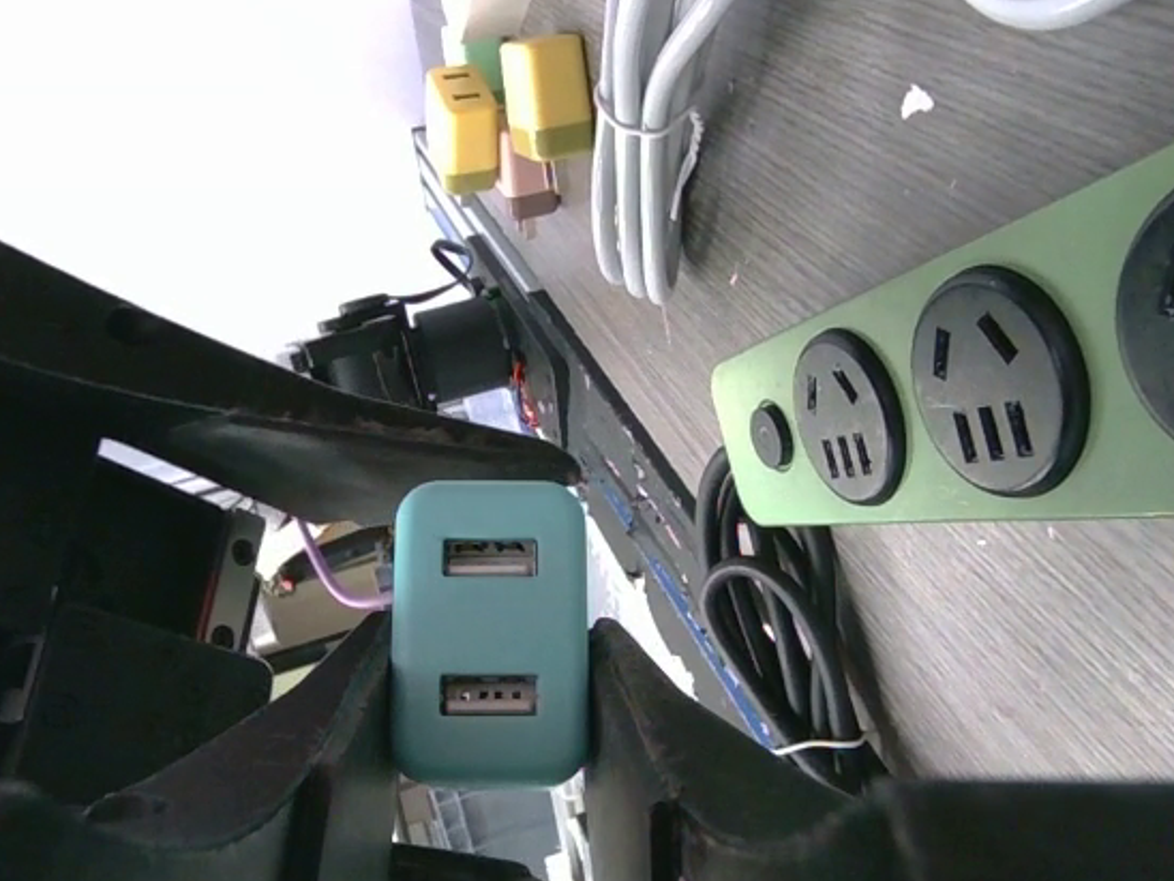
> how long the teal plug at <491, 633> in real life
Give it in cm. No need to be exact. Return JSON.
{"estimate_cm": 4}
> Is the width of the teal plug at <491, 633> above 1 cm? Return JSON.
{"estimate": true}
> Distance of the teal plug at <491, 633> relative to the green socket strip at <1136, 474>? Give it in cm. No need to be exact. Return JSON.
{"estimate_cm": 9}
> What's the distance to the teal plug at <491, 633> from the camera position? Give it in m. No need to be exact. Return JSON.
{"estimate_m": 0.12}
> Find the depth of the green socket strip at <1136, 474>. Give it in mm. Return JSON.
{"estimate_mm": 123}
